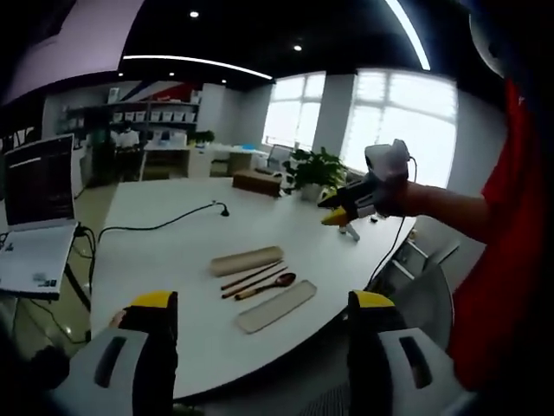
The depth of the brown box at (x=256, y=182) is 116.7 centimeters.
The camera sees the tan tray at (x=248, y=259) at a depth of 53.2 centimeters.
Straight-line distance, the tan tray at (x=248, y=259) to the potted plant at (x=313, y=171): 85.6 centimeters.
Seen from the camera, the white bench at (x=173, y=246) lies at a depth of 51.6 centimeters.
The range from the camera to the spot at pixel (x=116, y=224) is 52.0 centimeters.
Taking the potted plant at (x=313, y=171) as the reference, the spot at pixel (x=338, y=149) is farther away by 171.7 centimeters.
The photo places the pale lid at (x=277, y=305) at a depth of 40.0 centimeters.
The z-distance from the camera to the spoon at (x=269, y=284) is 46.5 centimeters.
